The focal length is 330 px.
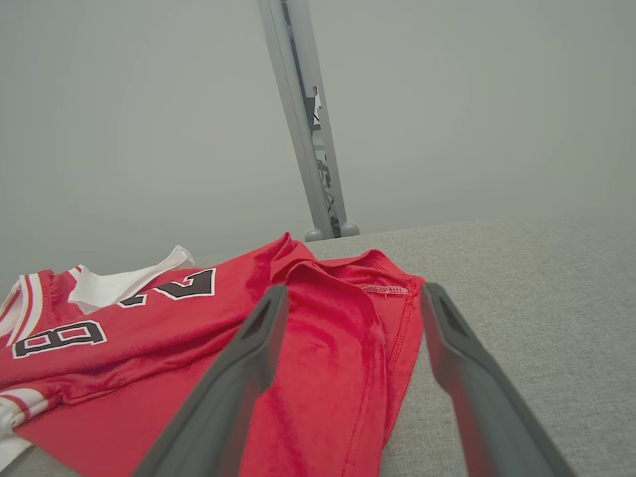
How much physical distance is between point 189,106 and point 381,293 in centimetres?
51.0

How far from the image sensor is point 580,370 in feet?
0.571

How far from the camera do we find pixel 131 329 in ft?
0.850

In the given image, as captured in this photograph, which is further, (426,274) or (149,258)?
(149,258)

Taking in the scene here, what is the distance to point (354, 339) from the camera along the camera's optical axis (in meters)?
0.225

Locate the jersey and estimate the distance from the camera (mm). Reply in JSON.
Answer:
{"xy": [159, 344], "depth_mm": 240}

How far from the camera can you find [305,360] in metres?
0.216

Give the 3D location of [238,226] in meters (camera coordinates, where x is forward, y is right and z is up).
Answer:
(0.693, -0.164, 0.022)

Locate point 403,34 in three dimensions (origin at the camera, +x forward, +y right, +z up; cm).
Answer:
(52.0, 13.3, 32.0)

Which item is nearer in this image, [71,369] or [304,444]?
[304,444]

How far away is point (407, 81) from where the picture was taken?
54.9 cm

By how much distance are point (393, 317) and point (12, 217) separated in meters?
0.828

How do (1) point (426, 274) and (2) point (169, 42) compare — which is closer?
(1) point (426, 274)

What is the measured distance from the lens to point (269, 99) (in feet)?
1.924

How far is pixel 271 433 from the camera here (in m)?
0.178

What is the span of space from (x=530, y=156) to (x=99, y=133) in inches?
30.79

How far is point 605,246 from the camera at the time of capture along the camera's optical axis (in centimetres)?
27.6

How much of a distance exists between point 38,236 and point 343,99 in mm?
686
